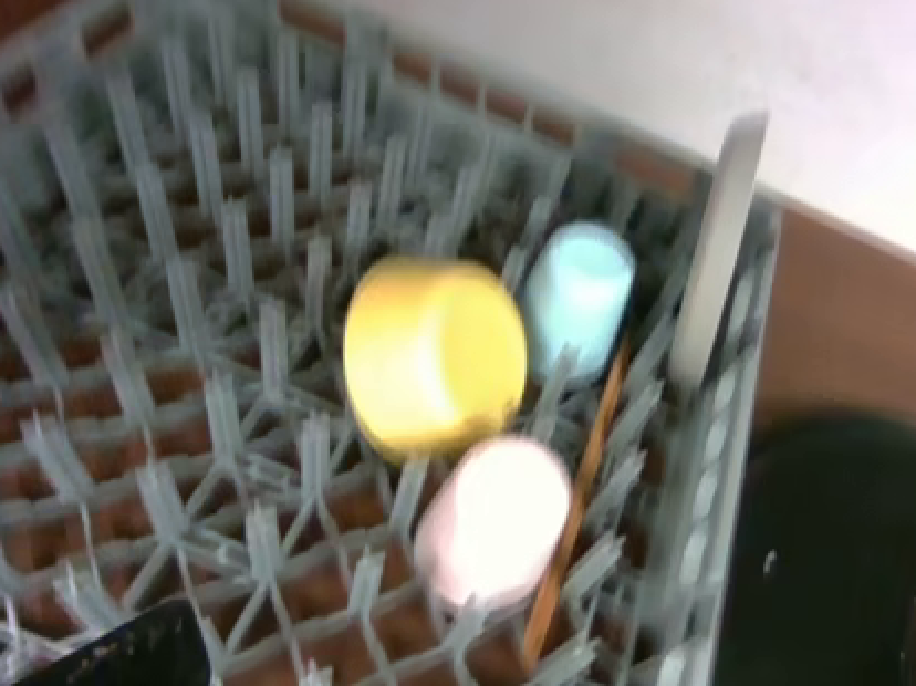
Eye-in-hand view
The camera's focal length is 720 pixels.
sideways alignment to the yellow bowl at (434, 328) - 6 cm left
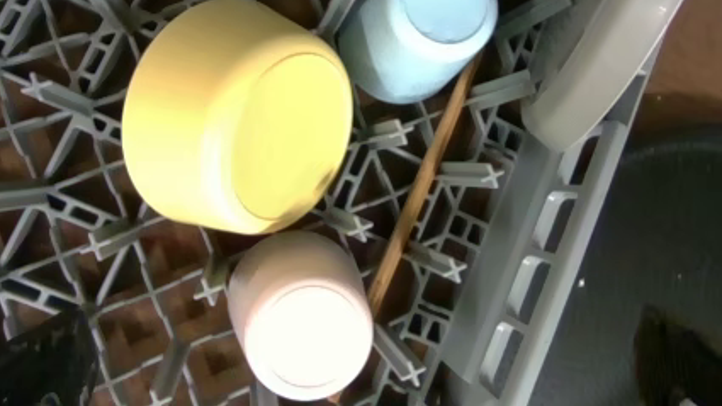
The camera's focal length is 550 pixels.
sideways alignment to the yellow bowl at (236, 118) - 5 cm left
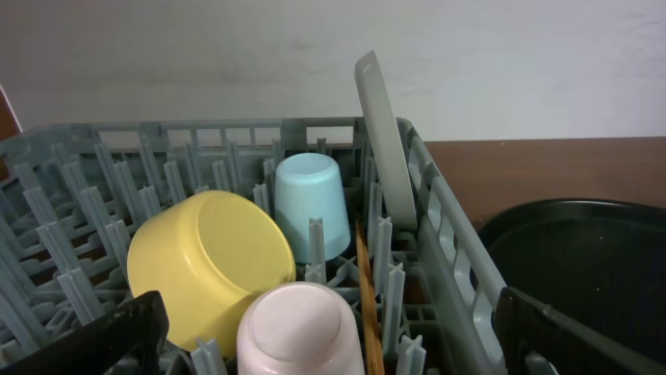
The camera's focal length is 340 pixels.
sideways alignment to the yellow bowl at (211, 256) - 7 cm left
